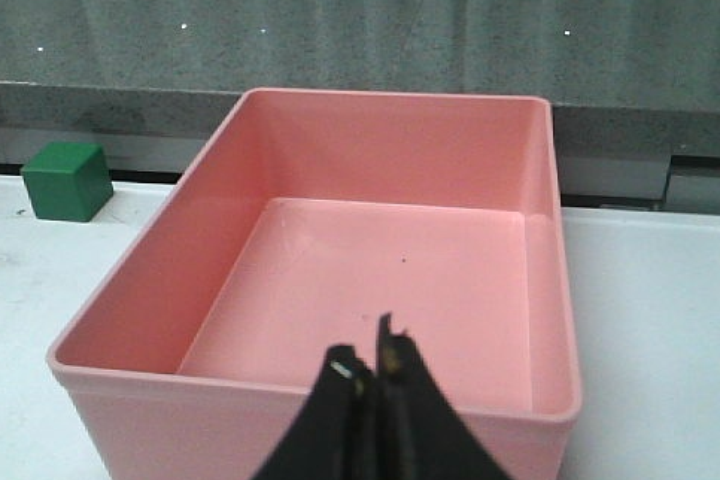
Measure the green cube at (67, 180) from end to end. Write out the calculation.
Real size ≈ 7.4 cm
Edges: (56, 141), (79, 222)
Size in the image = √((79 − 56)² + (222 − 141)²) = 84 px
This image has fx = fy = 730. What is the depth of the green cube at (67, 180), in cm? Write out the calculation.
Distance from the camera = focal length × real size / size in the image = 730 × 7.4 / 84 = 64.3 cm
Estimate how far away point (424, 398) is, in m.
0.093
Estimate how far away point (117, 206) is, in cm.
64.0
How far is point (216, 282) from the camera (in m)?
0.518
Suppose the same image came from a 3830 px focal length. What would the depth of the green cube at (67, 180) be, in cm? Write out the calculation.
Distance from the camera = focal length × real size / size in the image = 3830 × 7.4 / 84 = 337.4 cm
